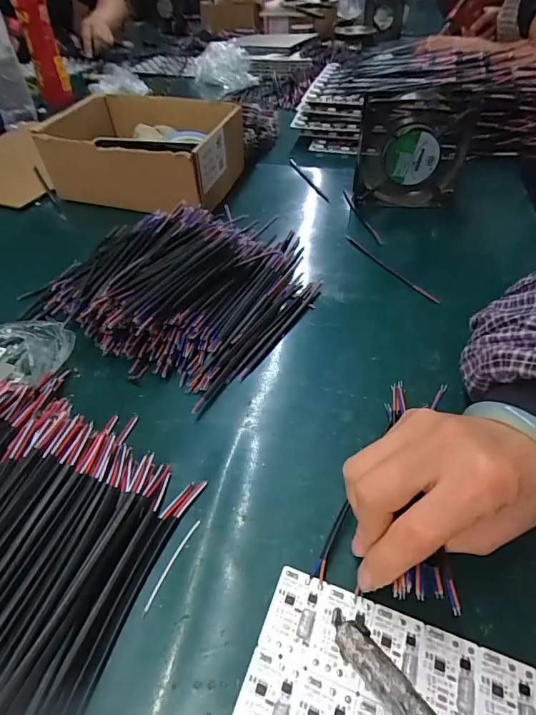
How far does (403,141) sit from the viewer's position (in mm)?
467

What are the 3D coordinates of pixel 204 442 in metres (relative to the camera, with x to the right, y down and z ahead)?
(-0.045, 0.061, 0.292)

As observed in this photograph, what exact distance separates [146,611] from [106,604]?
21mm

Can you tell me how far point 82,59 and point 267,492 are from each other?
1583mm

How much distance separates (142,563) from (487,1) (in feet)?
4.696

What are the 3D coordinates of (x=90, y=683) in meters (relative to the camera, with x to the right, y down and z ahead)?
(-0.085, 0.155, 0.196)

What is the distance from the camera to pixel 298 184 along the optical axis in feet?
1.923

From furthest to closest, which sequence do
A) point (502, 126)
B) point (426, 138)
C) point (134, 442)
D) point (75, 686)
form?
1. point (502, 126)
2. point (426, 138)
3. point (134, 442)
4. point (75, 686)

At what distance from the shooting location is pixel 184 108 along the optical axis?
0.609 meters

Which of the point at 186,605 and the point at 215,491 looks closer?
the point at 186,605

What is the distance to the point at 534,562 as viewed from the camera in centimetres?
22.7

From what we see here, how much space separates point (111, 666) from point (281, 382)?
0.202 metres

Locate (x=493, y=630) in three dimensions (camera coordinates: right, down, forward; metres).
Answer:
(0.114, 0.138, 0.207)

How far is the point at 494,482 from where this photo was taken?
177 mm

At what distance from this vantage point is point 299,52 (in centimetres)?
112.0

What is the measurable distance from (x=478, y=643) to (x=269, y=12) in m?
2.010

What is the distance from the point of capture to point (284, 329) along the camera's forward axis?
0.372 m

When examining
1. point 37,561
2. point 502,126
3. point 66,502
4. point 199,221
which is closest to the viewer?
point 37,561

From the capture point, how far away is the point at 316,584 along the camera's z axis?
22.3cm

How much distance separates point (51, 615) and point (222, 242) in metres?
0.308

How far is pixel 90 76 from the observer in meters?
1.111

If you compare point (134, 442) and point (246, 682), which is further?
point (134, 442)

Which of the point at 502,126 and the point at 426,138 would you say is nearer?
the point at 426,138
